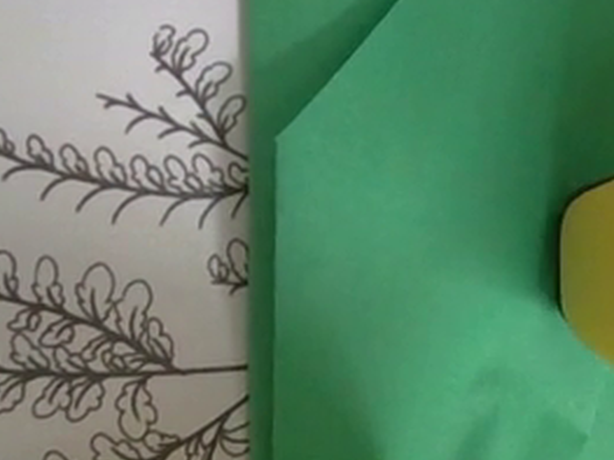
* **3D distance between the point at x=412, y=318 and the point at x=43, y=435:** 0.04 m
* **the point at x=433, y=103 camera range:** 0.09 m
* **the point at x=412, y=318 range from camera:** 0.09 m
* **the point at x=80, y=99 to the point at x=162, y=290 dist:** 0.02 m
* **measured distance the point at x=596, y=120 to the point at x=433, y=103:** 0.02 m
